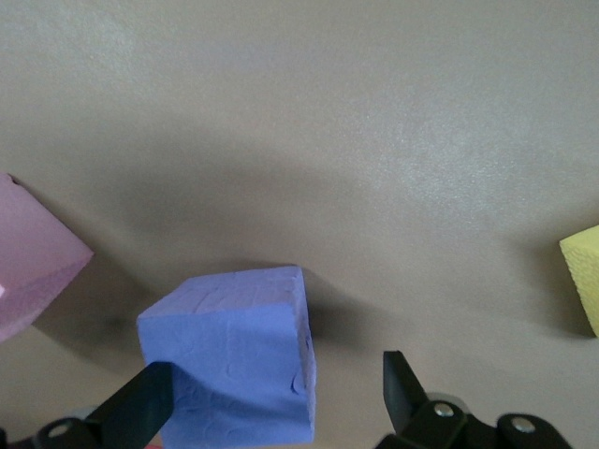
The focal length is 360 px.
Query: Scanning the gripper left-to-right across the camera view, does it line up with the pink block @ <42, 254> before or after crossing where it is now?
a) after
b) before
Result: b
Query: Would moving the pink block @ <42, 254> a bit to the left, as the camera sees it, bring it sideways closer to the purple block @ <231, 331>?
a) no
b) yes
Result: a
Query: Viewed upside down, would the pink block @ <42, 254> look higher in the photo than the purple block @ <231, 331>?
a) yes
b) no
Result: b
